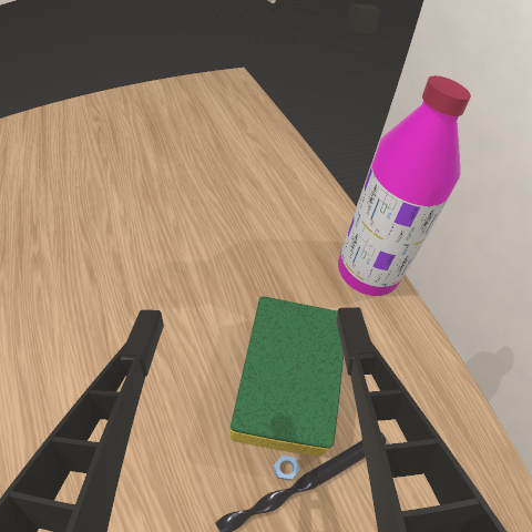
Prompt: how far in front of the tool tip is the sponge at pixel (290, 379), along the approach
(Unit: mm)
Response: ~68 mm.

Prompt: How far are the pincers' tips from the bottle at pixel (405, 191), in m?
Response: ~0.162 m.

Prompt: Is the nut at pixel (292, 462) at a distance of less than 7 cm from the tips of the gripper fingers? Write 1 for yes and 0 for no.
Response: 0

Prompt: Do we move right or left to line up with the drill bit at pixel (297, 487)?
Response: Right.

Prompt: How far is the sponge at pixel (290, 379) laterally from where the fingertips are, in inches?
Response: 0.9 in right.

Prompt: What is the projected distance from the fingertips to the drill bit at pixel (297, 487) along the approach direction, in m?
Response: ~0.014 m.

